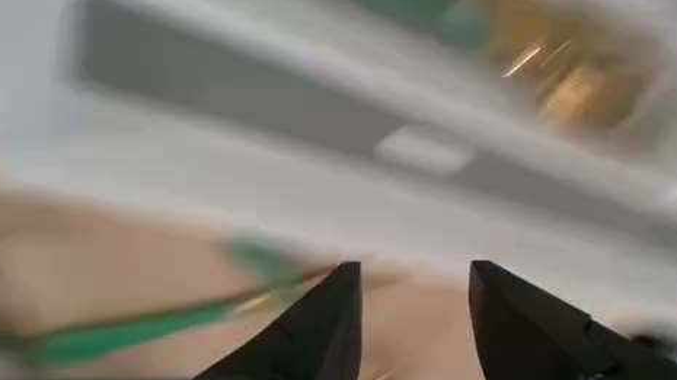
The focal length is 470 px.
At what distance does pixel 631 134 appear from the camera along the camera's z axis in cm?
21.1

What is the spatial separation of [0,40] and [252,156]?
89 millimetres

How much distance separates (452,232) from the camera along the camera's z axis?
0.242 meters

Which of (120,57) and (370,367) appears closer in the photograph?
(120,57)

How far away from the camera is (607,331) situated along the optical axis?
0.068 metres

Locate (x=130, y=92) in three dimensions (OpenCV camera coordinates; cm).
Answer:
(-7.8, -3.7, 18.5)

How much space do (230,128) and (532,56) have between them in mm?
129

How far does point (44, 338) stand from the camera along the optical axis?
0.245 m

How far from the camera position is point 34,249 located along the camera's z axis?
21.9 centimetres

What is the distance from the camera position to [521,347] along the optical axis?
0.245 ft

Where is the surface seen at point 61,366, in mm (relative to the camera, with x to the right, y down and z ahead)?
(-147, 94, 256)

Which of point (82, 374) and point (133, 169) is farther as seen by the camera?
point (82, 374)

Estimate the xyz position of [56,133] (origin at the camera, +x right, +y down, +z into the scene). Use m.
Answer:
(-0.096, -0.019, 0.169)

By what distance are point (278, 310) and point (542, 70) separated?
0.178 metres

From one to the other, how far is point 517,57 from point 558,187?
3.09 inches

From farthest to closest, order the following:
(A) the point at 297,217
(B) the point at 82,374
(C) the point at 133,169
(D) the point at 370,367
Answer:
1. (D) the point at 370,367
2. (B) the point at 82,374
3. (A) the point at 297,217
4. (C) the point at 133,169

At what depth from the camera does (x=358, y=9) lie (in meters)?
0.180

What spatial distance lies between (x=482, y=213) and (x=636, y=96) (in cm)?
8.9

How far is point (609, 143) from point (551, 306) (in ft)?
0.552

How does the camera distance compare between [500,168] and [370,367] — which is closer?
[500,168]

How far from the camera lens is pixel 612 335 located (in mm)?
67

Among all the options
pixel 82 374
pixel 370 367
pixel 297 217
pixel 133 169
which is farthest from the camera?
pixel 370 367

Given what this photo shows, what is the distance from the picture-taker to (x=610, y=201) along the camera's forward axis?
9.74 inches
